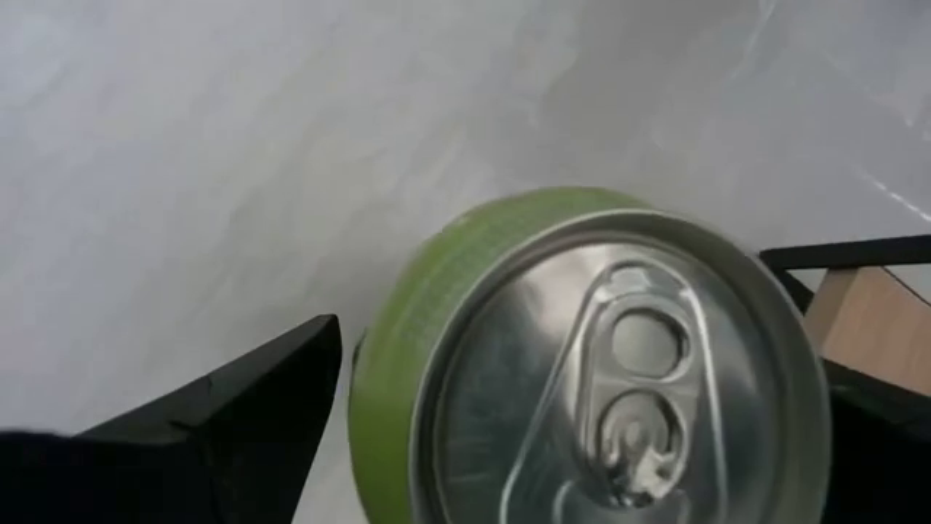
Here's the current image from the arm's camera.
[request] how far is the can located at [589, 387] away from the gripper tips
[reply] 1.7 in
